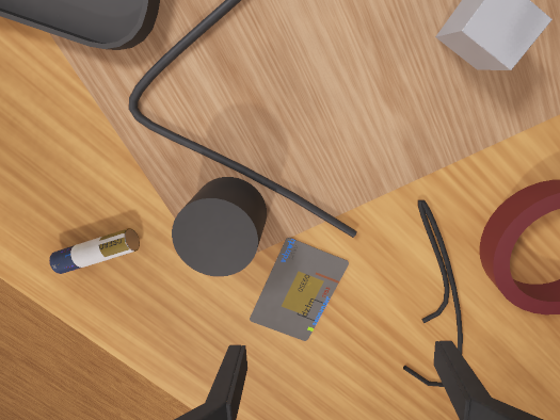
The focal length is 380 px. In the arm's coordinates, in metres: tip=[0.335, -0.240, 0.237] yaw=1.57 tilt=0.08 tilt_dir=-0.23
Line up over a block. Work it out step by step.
Block: pixel (493, 26)
Going straight down, the gripper lands at: (328, 220)
Offset right in the picture ≈ 0.085 m
Offset up in the picture ≈ 0.124 m
Picture right, in the arm's axes = (cos(yaw), sin(yaw)) = (cos(1.57), sin(1.57)) = (0.001, 1.000)
Picture up, in the arm's axes = (-sin(yaw), cos(yaw)) = (-1.000, 0.001)
Move = offset right · picture right + offset up · picture up = 0.085 · (0.001, 1.000) + 0.124 · (-1.000, 0.001) = (-0.124, 0.085) m
Target = tip + move = (0.335, -0.240) + (-0.124, 0.085) = (0.211, -0.155) m
Distance to move = √((-0.124)² + 0.085²) = 0.150 m
Lined up before moving (within 0.02 m)? 0.150 ≥ 0.02, so no
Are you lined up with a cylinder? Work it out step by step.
Cylinder: pixel (220, 227)
Going straight down, the gripper lands at: (328, 220)
Offset right in the picture ≈ -0.070 m
Offset up in the picture ≈ 0.014 m
Picture right, in the arm's axes = (cos(yaw), sin(yaw)) = (cos(1.57), sin(1.57)) = (0.001, 1.000)
Picture up, in the arm's axes = (-sin(yaw), cos(yaw)) = (-1.000, 0.001)
Move = offset right · picture right + offset up · picture up = -0.070 · (0.001, 1.000) + 0.014 · (-1.000, 0.001) = (-0.014, -0.070) m
Target = tip + move = (0.335, -0.240) + (-0.014, -0.070) = (0.321, -0.310) m
Distance to move = √((-0.014)² + (-0.070)²) = 0.071 m
Lined up (within 0.02 m)? 0.071 ≥ 0.02, so no
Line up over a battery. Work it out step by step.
Battery: pixel (94, 251)
Going straight down, the gripper lands at: (328, 220)
Offset right in the picture ≈ -0.175 m
Offset up in the picture ≈ -0.016 m
Picture right, in the arm's axes = (cos(yaw), sin(yaw)) = (cos(1.57), sin(1.57)) = (0.001, 1.000)
Picture up, in the arm's axes = (-sin(yaw), cos(yaw)) = (-1.000, 0.001)
Move = offset right · picture right + offset up · picture up = -0.175 · (0.001, 1.000) + (-0.016) · (-1.000, 0.001) = (0.016, -0.175) m
Target = tip + move = (0.335, -0.240) + (0.016, -0.175) = (0.351, -0.415) m
Distance to move = √(0.016² + (-0.175)²) = 0.176 m
Lined up before moving (within 0.02 m)? 0.176 ≥ 0.02, so no
